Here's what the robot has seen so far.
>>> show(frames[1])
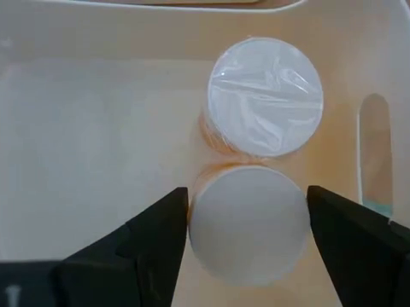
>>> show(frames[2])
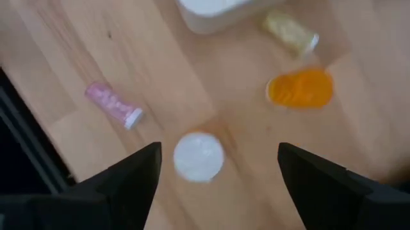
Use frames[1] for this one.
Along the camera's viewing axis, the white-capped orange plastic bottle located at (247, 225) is 0.091 m out.
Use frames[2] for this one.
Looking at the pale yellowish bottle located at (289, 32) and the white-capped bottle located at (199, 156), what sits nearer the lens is the white-capped bottle.
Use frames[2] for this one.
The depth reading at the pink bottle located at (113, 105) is 0.228 m.
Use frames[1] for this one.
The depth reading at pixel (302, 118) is 0.100 m.
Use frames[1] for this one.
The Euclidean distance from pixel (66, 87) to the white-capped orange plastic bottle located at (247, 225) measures 0.131 m.
